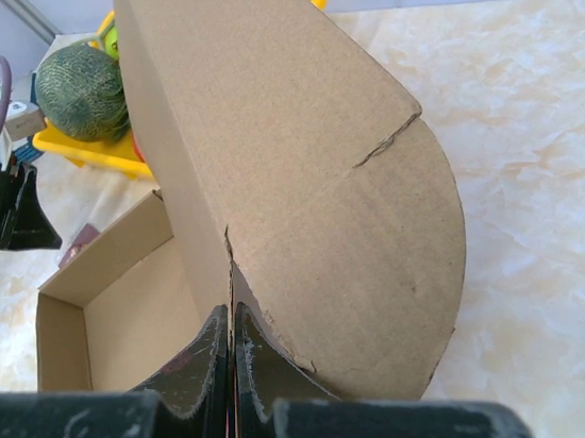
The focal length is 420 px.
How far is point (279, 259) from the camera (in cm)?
12.8
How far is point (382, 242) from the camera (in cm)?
12.5
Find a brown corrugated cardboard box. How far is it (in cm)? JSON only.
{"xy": [293, 156], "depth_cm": 13.9}
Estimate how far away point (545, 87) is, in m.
0.339
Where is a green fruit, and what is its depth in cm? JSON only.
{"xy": [78, 85], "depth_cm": 50.3}
